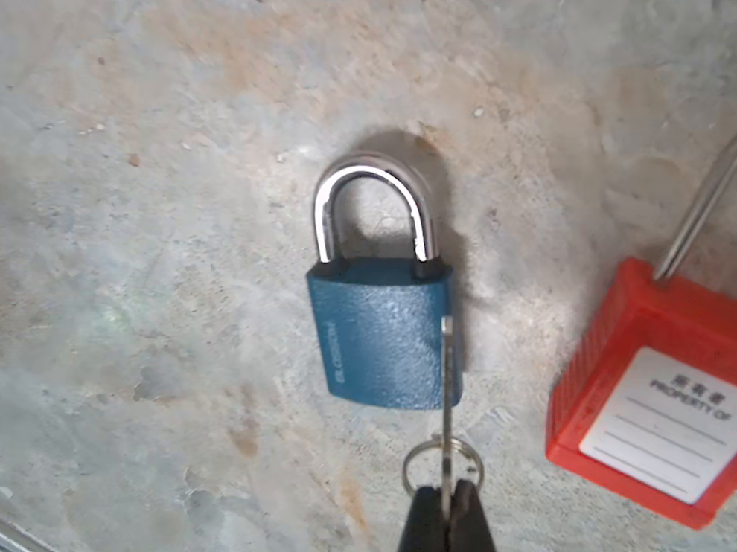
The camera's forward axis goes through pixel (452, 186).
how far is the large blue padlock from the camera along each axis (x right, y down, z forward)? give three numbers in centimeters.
(-1.2, 1.6, 12.0)
